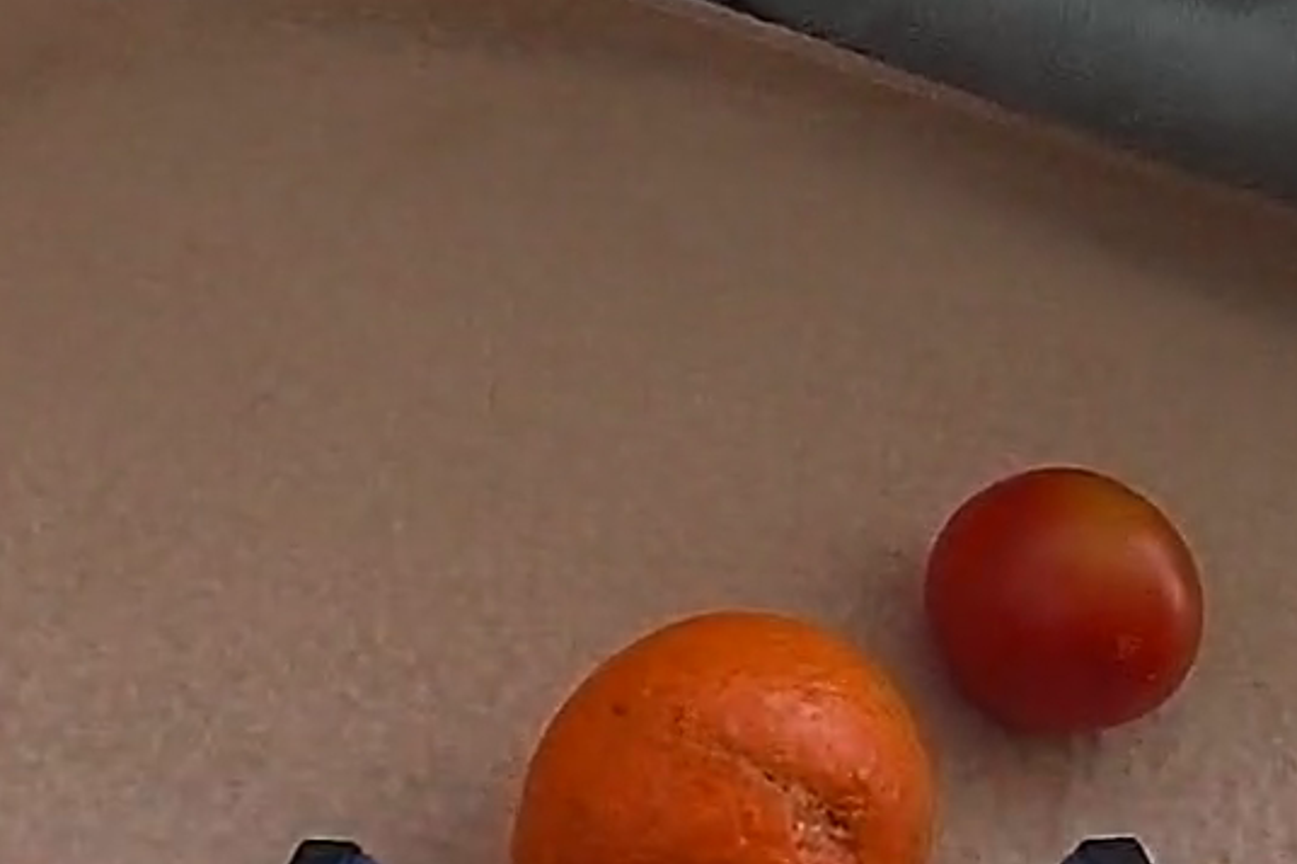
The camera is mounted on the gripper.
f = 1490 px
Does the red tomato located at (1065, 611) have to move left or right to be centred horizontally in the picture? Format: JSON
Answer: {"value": "left"}
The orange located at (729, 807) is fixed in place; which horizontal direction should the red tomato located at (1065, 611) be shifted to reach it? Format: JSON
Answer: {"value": "left"}
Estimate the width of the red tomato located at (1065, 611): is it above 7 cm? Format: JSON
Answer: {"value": false}
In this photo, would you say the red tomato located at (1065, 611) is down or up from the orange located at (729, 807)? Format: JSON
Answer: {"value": "up"}
